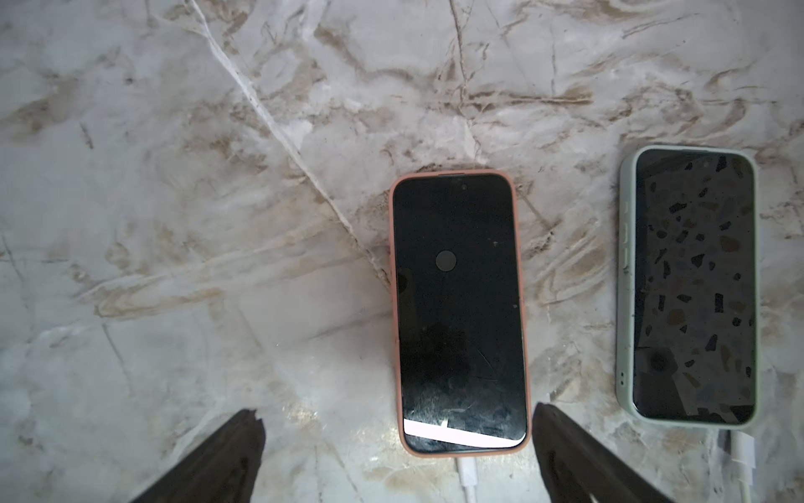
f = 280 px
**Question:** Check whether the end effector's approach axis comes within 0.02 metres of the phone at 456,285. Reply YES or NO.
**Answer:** NO.

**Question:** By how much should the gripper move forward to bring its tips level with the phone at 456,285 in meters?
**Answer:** Approximately 0.071 metres.

